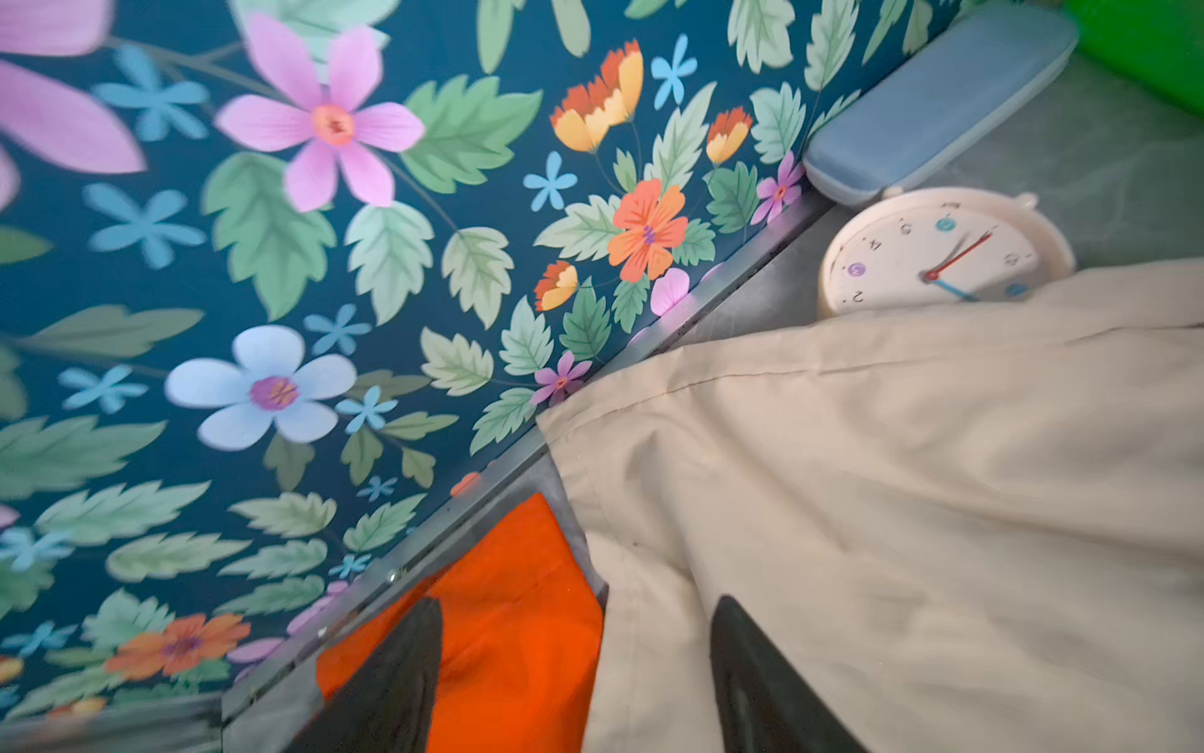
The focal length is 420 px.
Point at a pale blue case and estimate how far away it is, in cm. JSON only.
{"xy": [1001, 53], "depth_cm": 29.9}
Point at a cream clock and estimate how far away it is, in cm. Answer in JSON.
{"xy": [938, 244], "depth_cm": 27.5}
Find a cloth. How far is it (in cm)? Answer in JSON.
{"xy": [930, 479], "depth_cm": 25.4}
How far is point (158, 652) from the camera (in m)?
0.342
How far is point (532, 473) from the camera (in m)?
0.364
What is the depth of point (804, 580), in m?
0.259
